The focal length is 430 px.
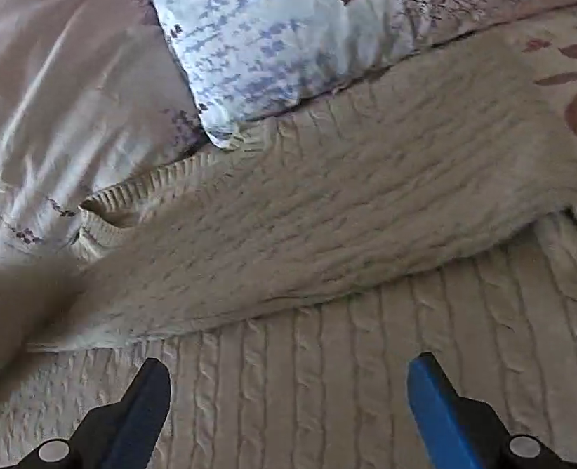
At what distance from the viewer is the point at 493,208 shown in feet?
0.53

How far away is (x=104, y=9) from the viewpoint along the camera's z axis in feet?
1.02

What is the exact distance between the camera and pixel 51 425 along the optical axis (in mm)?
245

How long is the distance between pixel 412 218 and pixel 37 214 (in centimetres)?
36.1

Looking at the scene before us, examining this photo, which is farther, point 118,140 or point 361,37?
point 118,140

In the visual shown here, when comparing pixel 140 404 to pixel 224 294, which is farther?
pixel 224 294

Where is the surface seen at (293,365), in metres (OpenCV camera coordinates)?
(0.002, 0.055, 0.176)

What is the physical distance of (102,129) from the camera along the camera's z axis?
346 millimetres

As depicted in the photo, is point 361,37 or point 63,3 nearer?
point 361,37

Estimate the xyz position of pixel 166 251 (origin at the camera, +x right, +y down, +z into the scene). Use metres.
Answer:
(-0.086, 0.012, 0.298)

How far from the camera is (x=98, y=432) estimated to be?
0.257 ft

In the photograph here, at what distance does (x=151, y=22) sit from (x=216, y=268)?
23.1cm

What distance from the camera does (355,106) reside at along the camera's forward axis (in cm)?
27.3

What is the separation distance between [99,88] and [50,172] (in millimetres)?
92

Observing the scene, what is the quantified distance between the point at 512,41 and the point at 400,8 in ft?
0.26

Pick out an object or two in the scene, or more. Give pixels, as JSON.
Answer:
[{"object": "cream cable-knit sweater", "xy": [326, 232]}]

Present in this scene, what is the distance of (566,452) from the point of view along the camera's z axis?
9.3 centimetres

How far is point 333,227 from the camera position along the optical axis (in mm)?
214
